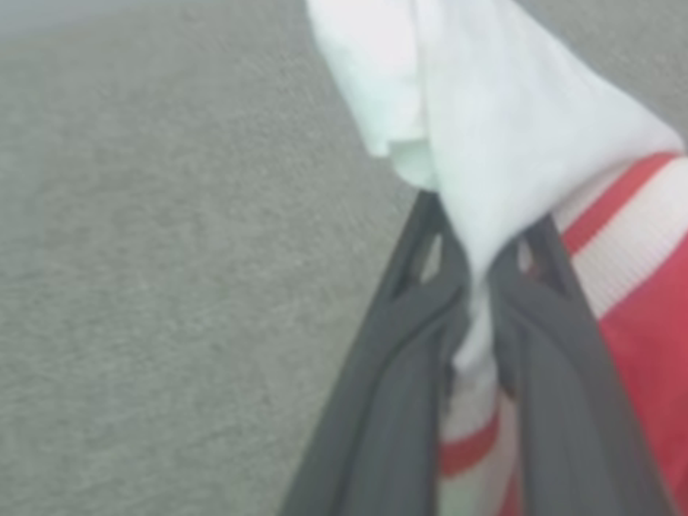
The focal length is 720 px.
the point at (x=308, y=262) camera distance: 22.9 cm
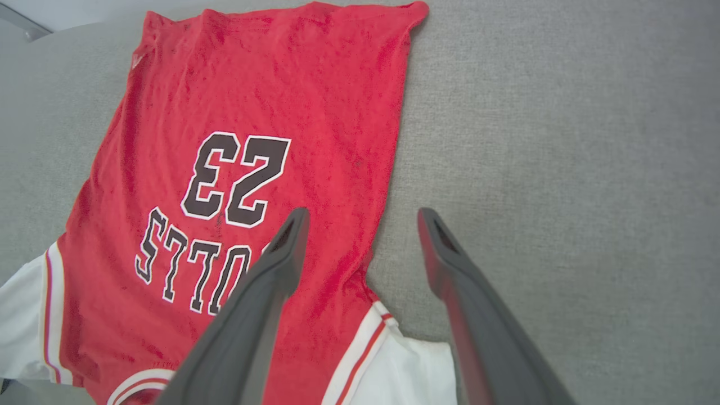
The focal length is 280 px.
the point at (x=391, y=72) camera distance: 23.7 cm
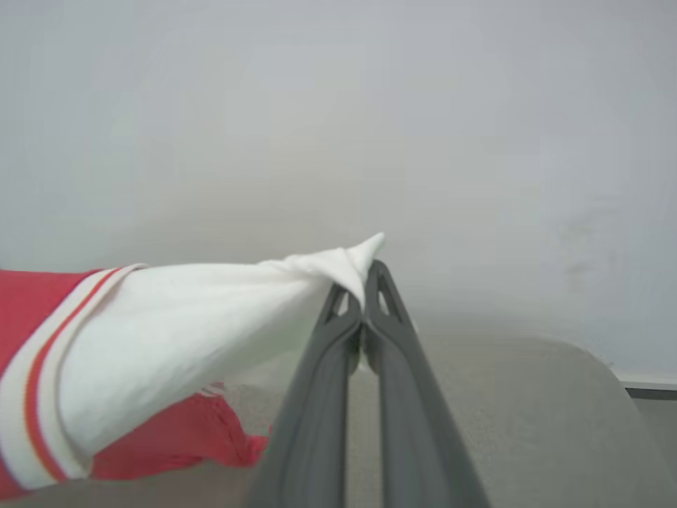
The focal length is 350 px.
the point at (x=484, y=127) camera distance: 50.2 cm
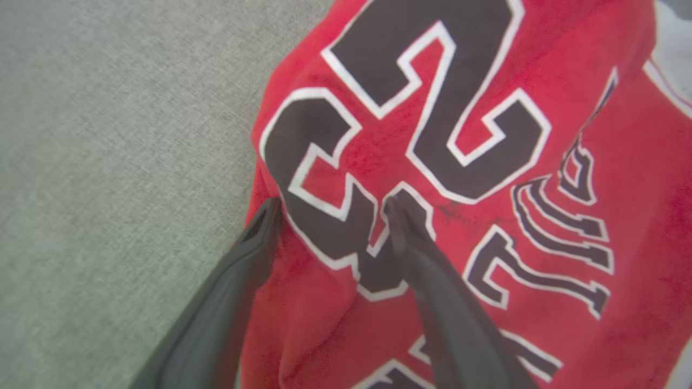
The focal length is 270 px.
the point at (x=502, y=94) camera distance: 8.4 cm
